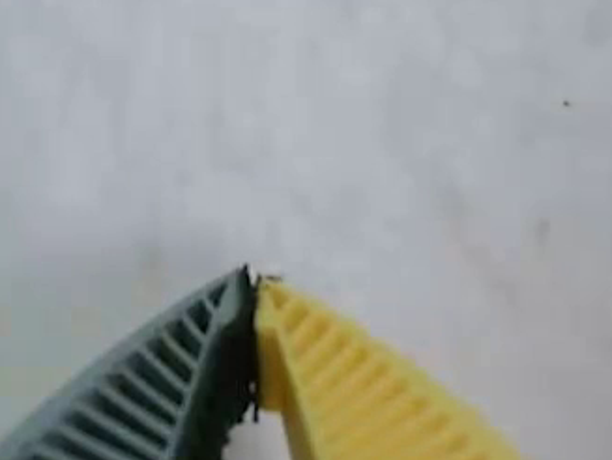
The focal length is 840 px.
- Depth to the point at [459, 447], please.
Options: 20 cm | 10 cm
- 10 cm
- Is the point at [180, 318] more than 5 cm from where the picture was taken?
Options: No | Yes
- Yes
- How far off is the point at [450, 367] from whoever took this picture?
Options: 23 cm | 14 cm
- 14 cm
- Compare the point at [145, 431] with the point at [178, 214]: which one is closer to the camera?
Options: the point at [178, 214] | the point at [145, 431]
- the point at [145, 431]
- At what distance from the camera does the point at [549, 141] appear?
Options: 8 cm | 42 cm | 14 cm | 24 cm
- 14 cm
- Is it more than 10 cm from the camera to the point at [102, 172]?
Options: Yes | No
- Yes
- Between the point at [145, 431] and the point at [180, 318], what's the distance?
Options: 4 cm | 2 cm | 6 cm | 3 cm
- 2 cm
